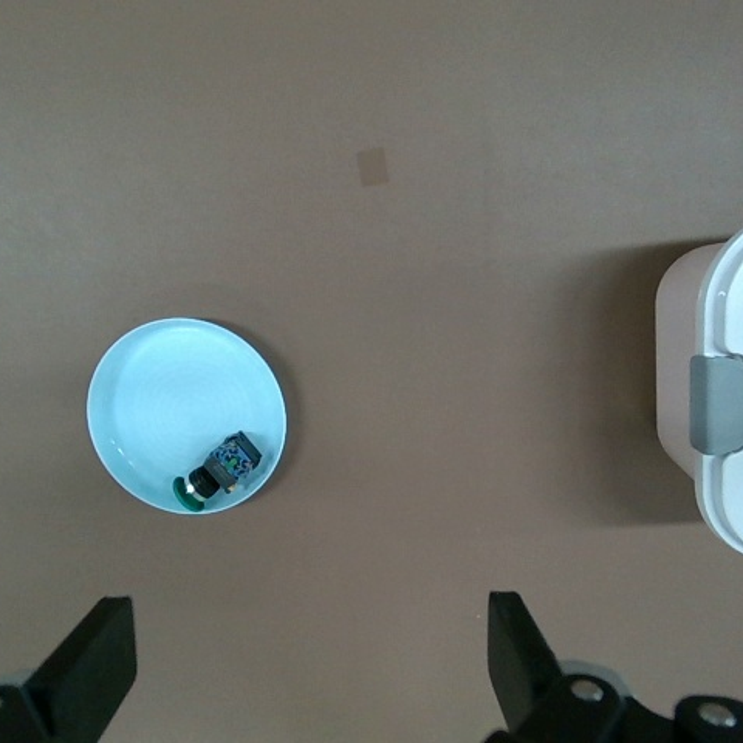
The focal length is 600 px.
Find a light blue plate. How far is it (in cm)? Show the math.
Pixel: (178, 386)
Edges: (87, 417), (285, 417)
Size in pixels = 285 - 87 = 198 px
Real size ≈ 18.7 cm
Depth = focal length × real size / size in pixels = 600 × 18.7 / 198 = 56.7 cm
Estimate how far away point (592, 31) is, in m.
0.482
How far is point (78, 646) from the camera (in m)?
0.124
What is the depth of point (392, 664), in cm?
60.2
